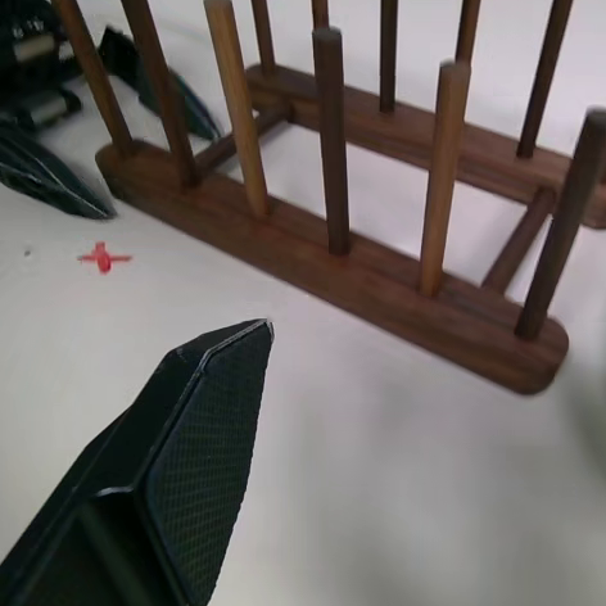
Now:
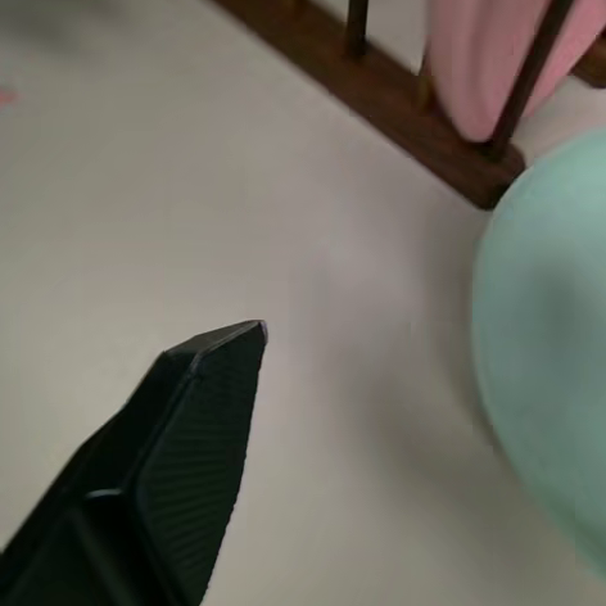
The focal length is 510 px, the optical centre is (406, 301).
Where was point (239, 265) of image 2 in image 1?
[372, 403]
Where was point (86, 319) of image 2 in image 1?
hidden
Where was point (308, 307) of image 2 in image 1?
[457, 442]
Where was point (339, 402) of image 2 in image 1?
[519, 555]
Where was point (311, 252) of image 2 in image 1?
[446, 381]
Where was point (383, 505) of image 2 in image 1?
out of view
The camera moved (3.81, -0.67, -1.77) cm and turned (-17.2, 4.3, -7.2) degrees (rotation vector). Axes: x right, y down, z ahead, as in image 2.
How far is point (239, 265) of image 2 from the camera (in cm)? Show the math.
Match in image 1: (372, 403)
Lens distortion: small
Without the rotation = (372, 403) rotated by (17.2, -4.3, 7.2) degrees = (331, 241)
Parallax in x = 331 - 239 = 92 px
Pixels from centre = 331 - 406 = -75 px
Depth = (focal length * move right - pixels from centre * move ahead) / parallax = (510 * 3.81 - (-75) * (-1.77)) / 92 = (1943.1 - 132.75) / 92 = 1810.35 / 92 = 19.7 cm
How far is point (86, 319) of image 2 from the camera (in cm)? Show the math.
Match in image 1: hidden, so can't triangulate
Depth ~ 17.7 cm
